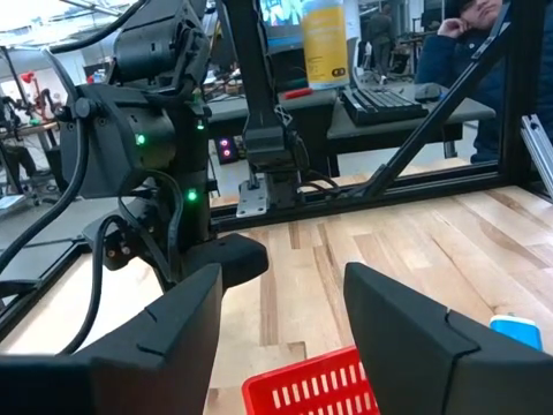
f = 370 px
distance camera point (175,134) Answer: 29.1 centimetres
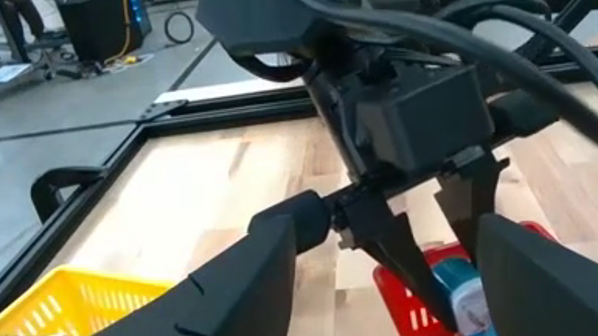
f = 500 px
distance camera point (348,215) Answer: 25.1 centimetres
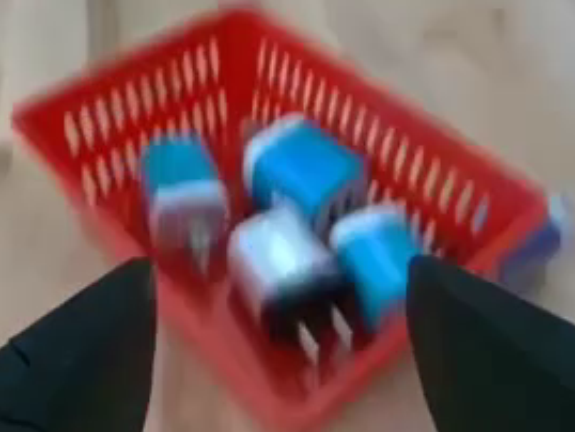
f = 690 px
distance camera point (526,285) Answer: 26.7 centimetres
